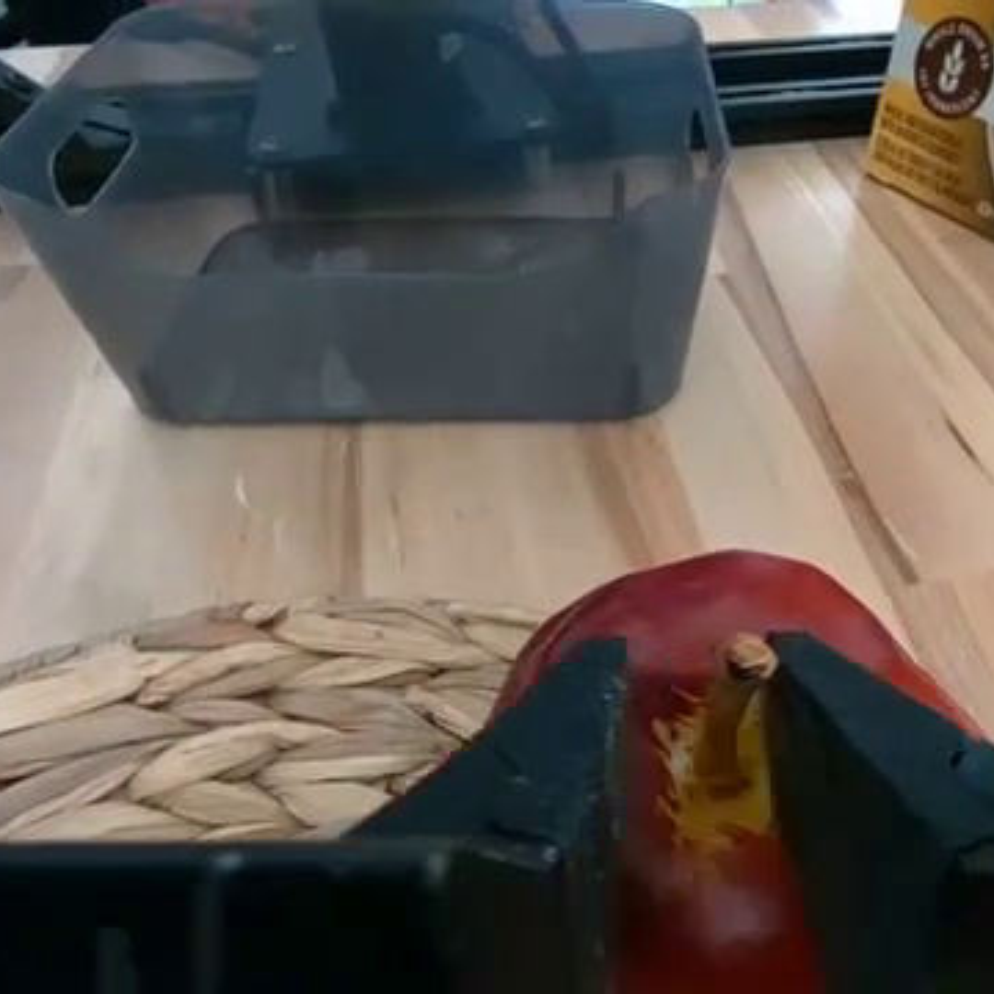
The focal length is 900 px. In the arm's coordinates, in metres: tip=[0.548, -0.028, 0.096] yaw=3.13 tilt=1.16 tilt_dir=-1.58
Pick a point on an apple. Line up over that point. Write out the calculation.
Apple: at (694, 688)
Spot straight below the gripper: (708, 657)
Offset right in the picture ≈ -0.002 m
Offset up in the picture ≈ -0.005 m
Picture right, in the arm's axes = (cos(yaw), sin(yaw)) = (cos(3.13), sin(3.13)) = (-1.000, 0.012)
Picture up, in the arm's axes = (-sin(yaw), cos(yaw)) = (-0.012, -1.000)
Move = offset right × picture right + offset up × picture up = -0.002 × (-1.000, 0.012) + (-0.005) × (-0.012, -1.000) = (0.002, 0.005) m
New position = tip + move = (0.548, -0.028) + (0.002, 0.005) = (0.550, -0.023) m
Length of the move = √(0.002² + 0.005²) = 0.005 m
Already lined up (within 0.02 m)? 0.005 < 0.02, so yes
